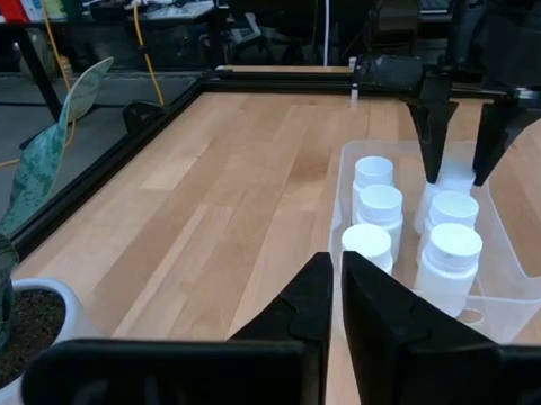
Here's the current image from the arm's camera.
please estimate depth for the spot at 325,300 The spot at 325,300 sits about 0.073 meters away.
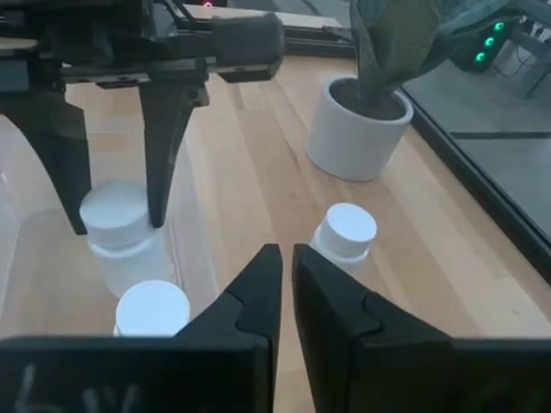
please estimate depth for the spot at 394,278 The spot at 394,278 sits about 0.316 meters away.
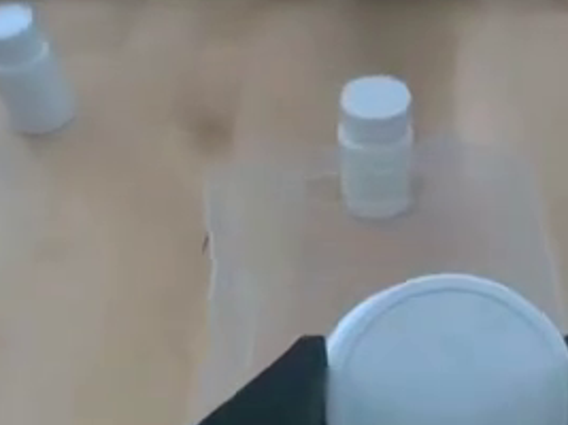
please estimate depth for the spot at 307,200 The spot at 307,200 sits about 0.394 meters away.
